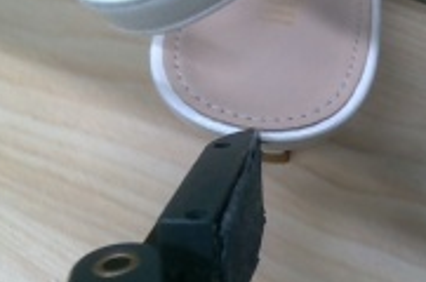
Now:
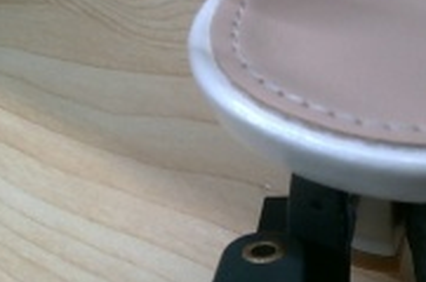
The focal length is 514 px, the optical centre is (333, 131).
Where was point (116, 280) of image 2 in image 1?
[62, 161]
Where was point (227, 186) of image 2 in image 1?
[145, 89]
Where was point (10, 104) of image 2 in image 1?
out of view
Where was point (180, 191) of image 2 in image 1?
[107, 94]
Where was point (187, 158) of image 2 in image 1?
[111, 69]
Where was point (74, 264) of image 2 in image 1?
[26, 151]
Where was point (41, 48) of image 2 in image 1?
out of view
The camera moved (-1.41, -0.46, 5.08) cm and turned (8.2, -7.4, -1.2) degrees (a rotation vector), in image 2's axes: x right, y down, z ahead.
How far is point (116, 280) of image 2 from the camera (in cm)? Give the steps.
In image 1: (62, 161)
Lens distortion: small
Without the rotation = (62, 161) rotated by (-8.2, 7.4, 1.2) degrees = (137, 227)
Parallax in y = 227 - 280 = -53 px
Pixels from centre = 227 - 131 = 96 px
Depth = (focal length * move down - pixels from centre * move ahead) / parallax = (514 * (-0.46) - 96 * 5.08) / (-53) = (-236.44 - 487.68) / (-53) = -724.12 / (-53) = 13.7 cm
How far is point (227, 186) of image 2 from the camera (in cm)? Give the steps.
In image 1: (145, 89)
Lens distortion: small
Without the rotation = (145, 89) rotated by (-8.2, 7.4, 1.2) degrees = (218, 160)
Parallax in y = 160 - 186 = -26 px
Pixels from centre = 160 - 131 = 29 px
Depth = (focal length * move down - pixels from centre * move ahead) / parallax = (514 * (-0.46) - 29 * 5.08) / (-26) = (-236.44 - 147.32) / (-26) = -383.76 / (-26) = 14.8 cm
